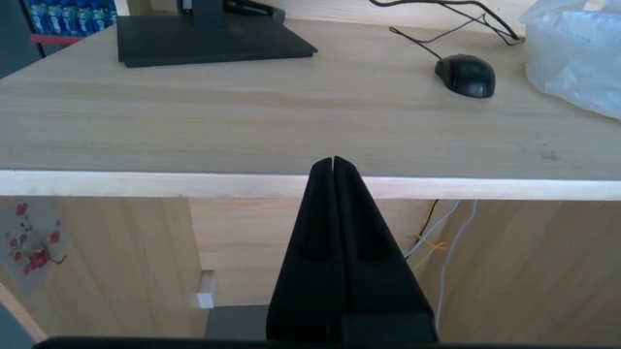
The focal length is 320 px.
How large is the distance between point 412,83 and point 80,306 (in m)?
0.436

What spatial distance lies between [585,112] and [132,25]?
57.4 cm

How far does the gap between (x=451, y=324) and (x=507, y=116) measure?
826 mm

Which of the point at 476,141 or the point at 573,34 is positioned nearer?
the point at 476,141

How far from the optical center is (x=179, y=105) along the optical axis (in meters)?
0.290

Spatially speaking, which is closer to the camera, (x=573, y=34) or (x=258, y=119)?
(x=258, y=119)

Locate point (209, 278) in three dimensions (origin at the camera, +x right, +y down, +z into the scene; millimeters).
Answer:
(-267, 276, 914)

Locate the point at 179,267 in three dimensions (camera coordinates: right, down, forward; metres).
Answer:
(-0.268, 0.185, 0.698)

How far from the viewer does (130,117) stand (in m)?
0.262

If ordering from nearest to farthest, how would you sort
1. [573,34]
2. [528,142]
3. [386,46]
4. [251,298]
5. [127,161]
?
[127,161], [528,142], [573,34], [386,46], [251,298]

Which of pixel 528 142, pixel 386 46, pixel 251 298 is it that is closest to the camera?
pixel 528 142

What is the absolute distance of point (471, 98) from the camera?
0.346 m

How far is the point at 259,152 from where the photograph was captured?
0.238 metres

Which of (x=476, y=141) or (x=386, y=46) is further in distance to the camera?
(x=386, y=46)

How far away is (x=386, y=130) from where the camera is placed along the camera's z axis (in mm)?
277

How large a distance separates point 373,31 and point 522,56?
24.7cm

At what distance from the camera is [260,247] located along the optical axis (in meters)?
0.904

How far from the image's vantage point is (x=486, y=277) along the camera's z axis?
0.788 meters

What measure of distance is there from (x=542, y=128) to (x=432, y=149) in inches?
5.28

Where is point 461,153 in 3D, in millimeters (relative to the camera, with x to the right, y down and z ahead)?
(130, -24, 253)

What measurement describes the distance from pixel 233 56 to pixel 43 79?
19.0 cm

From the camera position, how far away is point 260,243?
2.937 ft

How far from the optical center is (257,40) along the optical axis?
42.1cm
